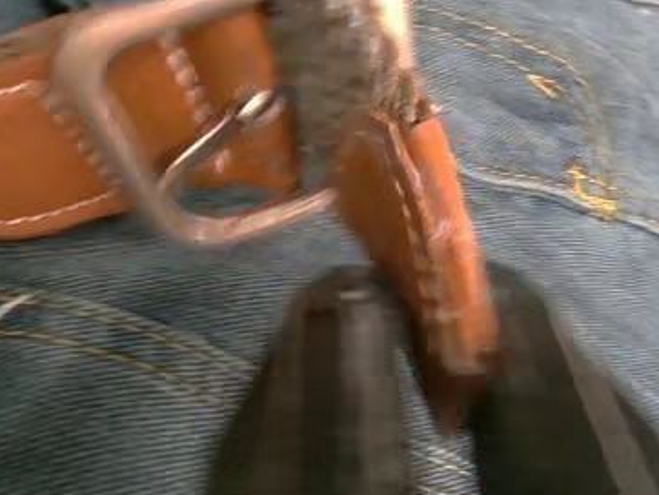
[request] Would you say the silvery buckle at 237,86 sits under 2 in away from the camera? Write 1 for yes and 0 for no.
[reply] 0
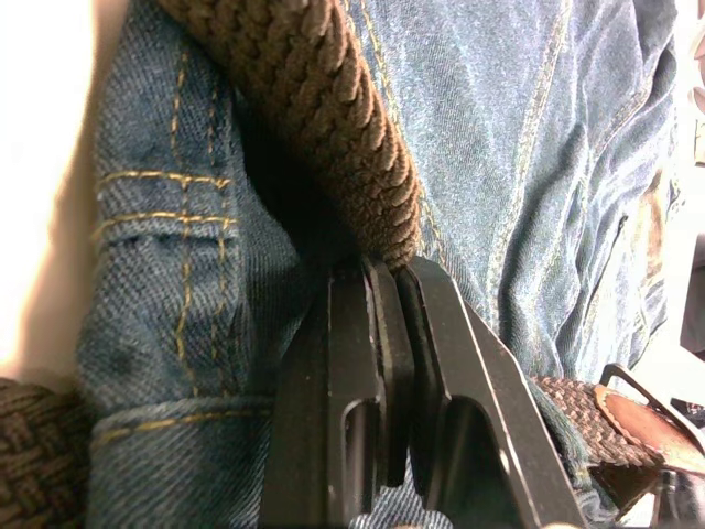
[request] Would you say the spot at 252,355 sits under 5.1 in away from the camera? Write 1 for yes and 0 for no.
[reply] 1
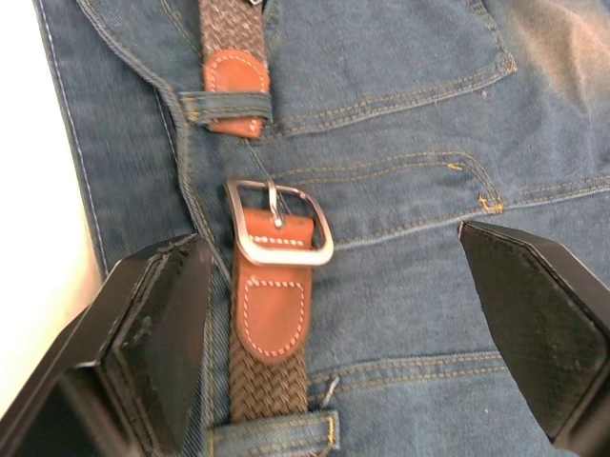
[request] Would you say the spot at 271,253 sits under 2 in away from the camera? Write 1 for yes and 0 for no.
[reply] 0
